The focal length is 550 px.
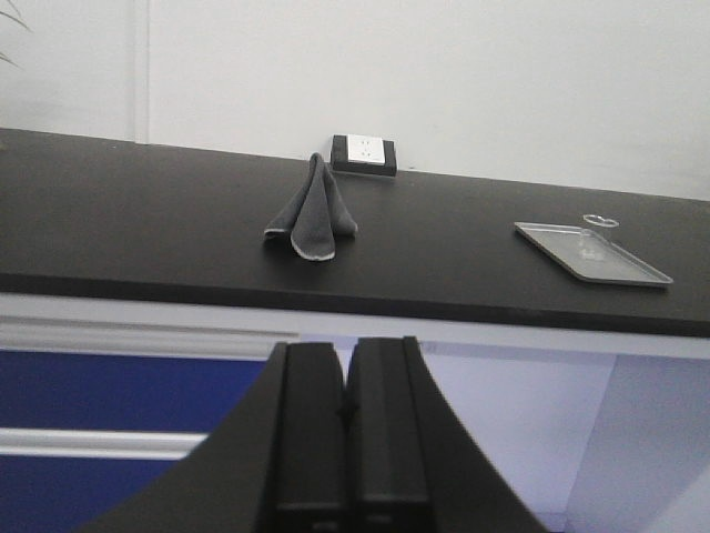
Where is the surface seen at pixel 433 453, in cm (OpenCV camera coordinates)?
(1.4, 3.3, 8.5)

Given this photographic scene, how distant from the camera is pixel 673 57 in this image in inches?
51.70

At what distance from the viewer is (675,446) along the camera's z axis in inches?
37.78

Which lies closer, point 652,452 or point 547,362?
point 652,452

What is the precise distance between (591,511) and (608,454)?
145 mm

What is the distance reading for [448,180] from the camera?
4.215 ft

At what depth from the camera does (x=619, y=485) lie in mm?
1098

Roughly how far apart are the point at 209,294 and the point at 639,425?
2.945ft

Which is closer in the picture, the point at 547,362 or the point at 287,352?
the point at 287,352

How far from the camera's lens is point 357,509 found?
0.077 meters

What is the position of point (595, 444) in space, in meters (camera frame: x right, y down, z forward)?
(0.545, 0.434, 1.189)

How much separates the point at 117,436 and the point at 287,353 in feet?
2.151

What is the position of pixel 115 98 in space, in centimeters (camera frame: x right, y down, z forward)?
(-50.4, -32.3, 122.3)

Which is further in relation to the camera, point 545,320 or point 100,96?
point 100,96

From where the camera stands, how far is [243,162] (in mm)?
1191

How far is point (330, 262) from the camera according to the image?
0.707 m

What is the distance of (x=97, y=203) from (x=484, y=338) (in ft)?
1.881

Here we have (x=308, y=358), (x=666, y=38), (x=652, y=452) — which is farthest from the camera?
(x=666, y=38)

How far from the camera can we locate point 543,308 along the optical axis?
65.8cm

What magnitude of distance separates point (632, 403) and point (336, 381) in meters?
1.161

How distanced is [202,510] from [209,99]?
1261mm

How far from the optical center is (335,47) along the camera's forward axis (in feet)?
4.042

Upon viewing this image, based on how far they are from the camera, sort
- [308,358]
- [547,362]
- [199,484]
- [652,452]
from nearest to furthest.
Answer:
[199,484]
[308,358]
[652,452]
[547,362]
